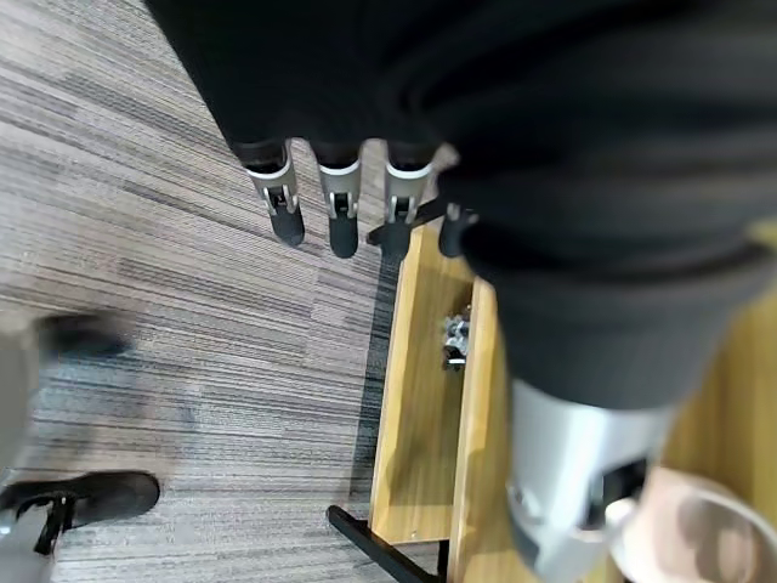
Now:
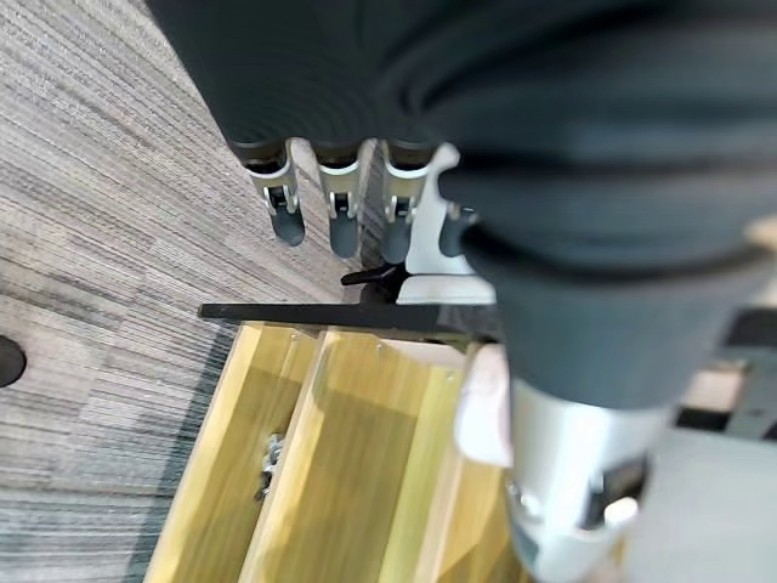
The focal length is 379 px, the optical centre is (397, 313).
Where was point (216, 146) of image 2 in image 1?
hidden
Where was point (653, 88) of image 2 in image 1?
on the gripper
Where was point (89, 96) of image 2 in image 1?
hidden
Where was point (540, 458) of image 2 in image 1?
on the gripper
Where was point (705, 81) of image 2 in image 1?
on the gripper
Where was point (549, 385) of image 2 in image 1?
on the gripper
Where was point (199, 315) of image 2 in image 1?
hidden
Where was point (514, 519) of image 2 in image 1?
on the gripper
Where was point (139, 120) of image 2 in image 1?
hidden
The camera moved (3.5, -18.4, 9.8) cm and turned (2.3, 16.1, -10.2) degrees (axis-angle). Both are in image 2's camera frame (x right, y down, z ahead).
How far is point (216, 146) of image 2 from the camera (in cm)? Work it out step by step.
In image 1: hidden, so can't triangulate
Depth by eye ≈ 62.0 cm
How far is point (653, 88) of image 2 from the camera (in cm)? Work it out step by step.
In image 1: it moves with the camera, so can't triangulate
Depth by eye ≈ 3.8 cm
